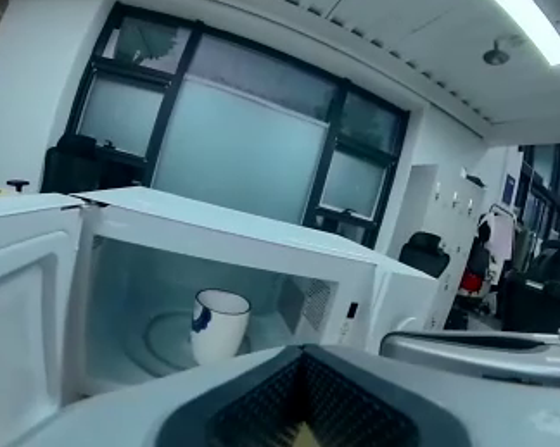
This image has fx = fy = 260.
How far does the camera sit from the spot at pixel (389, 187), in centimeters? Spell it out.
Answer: Two hundred ninety-six centimetres.
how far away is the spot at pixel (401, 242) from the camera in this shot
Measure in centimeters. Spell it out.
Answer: Two hundred fifty-seven centimetres.
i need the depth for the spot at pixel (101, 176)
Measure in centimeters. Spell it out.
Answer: Two hundred thirteen centimetres.
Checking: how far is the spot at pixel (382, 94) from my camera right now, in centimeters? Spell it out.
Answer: Two hundred seventy-one centimetres.
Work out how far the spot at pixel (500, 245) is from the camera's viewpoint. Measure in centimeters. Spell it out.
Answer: Two hundred seventy-eight centimetres.
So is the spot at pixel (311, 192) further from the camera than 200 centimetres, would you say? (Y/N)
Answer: Y.
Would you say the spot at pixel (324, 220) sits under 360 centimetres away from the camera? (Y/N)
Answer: Y.
